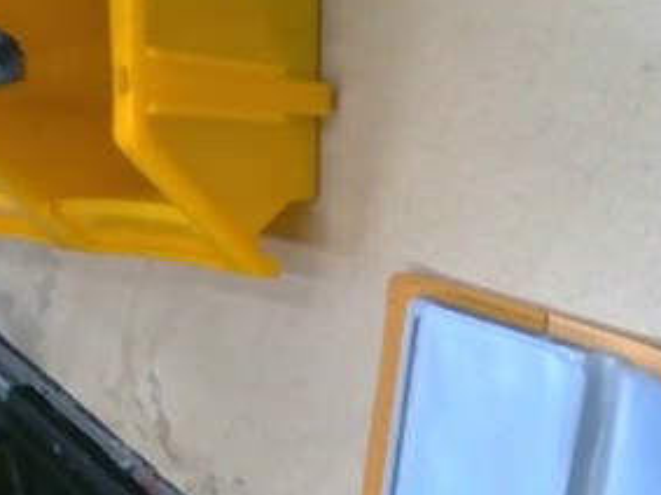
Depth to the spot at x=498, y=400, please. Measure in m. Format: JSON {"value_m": 0.273}
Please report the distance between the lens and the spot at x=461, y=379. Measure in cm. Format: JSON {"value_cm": 28.3}
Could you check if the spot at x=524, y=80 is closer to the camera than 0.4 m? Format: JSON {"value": true}
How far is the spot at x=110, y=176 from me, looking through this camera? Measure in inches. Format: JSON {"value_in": 16.0}
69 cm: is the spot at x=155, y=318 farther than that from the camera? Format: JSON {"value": false}
